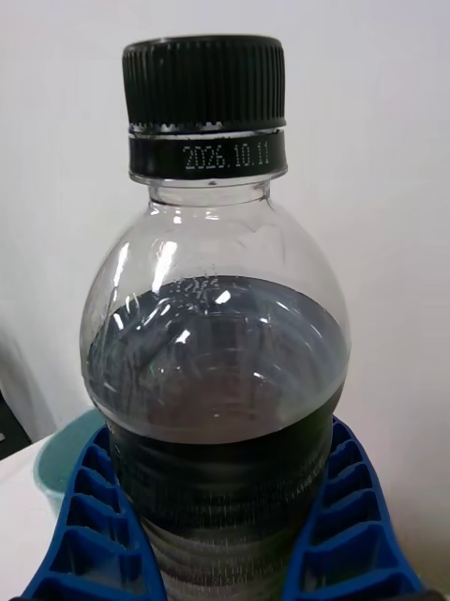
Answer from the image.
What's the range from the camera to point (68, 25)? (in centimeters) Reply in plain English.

Point (68, 25) sits 46cm from the camera.

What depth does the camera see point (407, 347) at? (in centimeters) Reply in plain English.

From the viewpoint of this photo, point (407, 347) is 38cm away.

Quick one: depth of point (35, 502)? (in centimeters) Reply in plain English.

Point (35, 502) appears at a camera distance of 62cm.

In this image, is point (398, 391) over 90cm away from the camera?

nope

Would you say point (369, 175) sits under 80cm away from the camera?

yep

